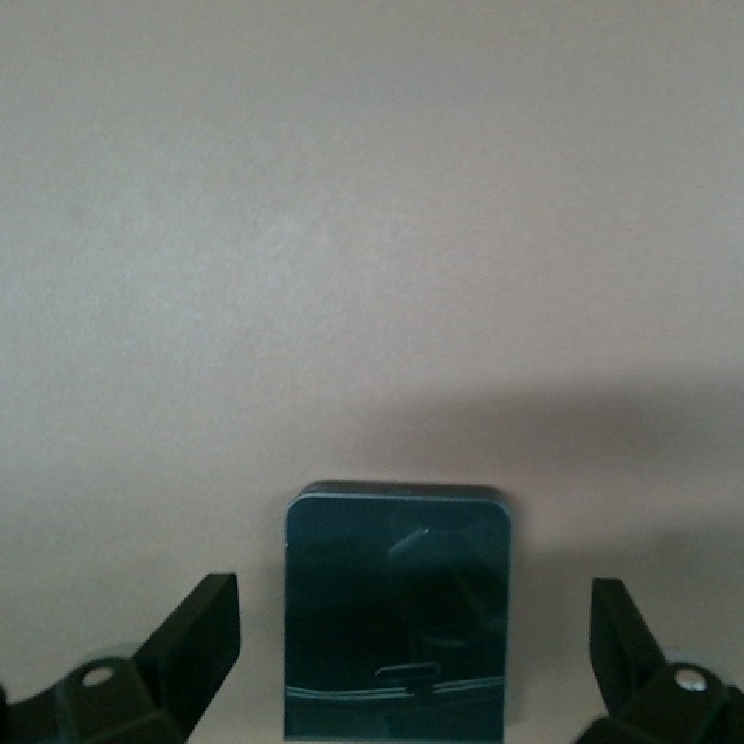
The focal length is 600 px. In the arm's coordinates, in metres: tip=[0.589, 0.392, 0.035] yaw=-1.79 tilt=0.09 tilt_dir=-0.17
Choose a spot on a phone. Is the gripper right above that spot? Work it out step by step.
Phone: pixel (399, 566)
Spot straight below the gripper: (425, 559)
Offset right in the image ~ -0.009 m
Offset up in the image ~ -0.003 m
Image right, in the arm's axes = (cos(yaw), sin(yaw)) = (cos(-1.79), sin(-1.79)) = (-0.217, -0.976)
Image up, in the arm's axes = (-sin(yaw), cos(yaw)) = (0.976, -0.217)
Move = offset right * image right + offset up * image up = -0.009 * (-0.217, -0.976) + (-0.003) * (0.976, -0.217) = (-0.001, 0.009) m
New position = tip + move = (0.589, 0.392) + (-0.001, 0.009) = (0.588, 0.401) m
Distance to move = sqrt((-0.001)**2 + 0.009**2) = 0.009 m
Lined up (within 0.02 m)? 0.009 < 0.02, so yes
